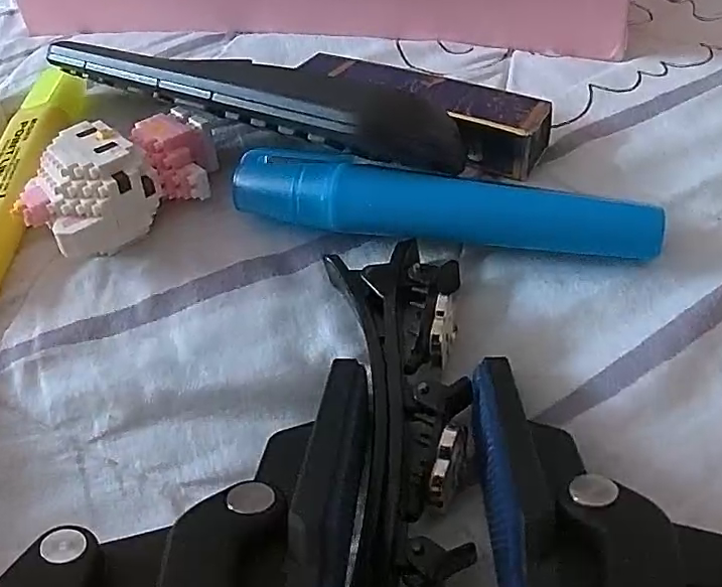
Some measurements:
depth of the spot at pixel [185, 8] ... 223 millimeters.
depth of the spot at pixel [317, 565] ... 70 millimeters.
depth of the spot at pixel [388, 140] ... 132 millimeters.
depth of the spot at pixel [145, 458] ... 116 millimeters.
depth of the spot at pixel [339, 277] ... 135 millimeters.
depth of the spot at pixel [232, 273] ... 145 millimeters.
